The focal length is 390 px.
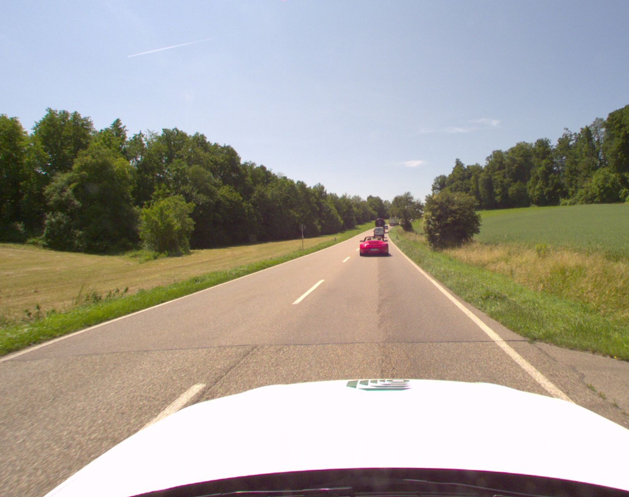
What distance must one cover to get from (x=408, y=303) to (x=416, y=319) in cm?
160

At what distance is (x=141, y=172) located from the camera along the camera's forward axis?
266 ft

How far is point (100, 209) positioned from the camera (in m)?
59.1

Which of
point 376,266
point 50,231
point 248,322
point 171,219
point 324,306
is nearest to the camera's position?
point 248,322

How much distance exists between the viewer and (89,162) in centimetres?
5822

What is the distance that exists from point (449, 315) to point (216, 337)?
13.0 ft

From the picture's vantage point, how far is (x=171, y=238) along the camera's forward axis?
4842 centimetres

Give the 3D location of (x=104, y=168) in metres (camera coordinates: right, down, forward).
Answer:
(-29.66, -11.67, 61.38)

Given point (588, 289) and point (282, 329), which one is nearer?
point (282, 329)

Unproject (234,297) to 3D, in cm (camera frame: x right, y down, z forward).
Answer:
(-196, 124, 1053)

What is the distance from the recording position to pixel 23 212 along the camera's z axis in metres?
65.6

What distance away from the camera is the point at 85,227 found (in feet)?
197

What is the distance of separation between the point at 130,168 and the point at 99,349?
6791 centimetres

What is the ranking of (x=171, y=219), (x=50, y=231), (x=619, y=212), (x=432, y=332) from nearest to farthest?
(x=432, y=332) → (x=171, y=219) → (x=50, y=231) → (x=619, y=212)

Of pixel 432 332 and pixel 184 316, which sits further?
pixel 184 316

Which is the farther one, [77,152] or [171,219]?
[77,152]

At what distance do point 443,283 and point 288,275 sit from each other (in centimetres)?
639

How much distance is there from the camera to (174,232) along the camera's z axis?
4963cm

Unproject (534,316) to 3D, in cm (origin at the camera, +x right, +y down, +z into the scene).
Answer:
(369, 114, 603)

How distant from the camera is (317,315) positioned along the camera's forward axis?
747cm

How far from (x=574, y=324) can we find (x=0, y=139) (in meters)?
77.5

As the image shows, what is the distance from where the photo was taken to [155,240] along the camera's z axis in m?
49.0

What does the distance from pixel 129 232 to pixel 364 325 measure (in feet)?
204
